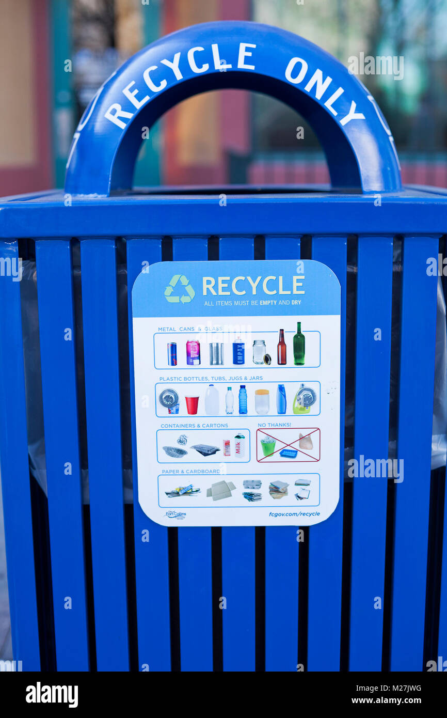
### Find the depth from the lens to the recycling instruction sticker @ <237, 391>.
Roughly 1.18 m.

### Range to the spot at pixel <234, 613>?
Roughly 1.23 m.

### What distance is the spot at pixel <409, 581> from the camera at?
Roughly 1.23 m.

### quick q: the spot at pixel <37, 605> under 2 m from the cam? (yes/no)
Yes.

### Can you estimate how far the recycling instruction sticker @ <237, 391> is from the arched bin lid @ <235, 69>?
Roughly 0.39 m.

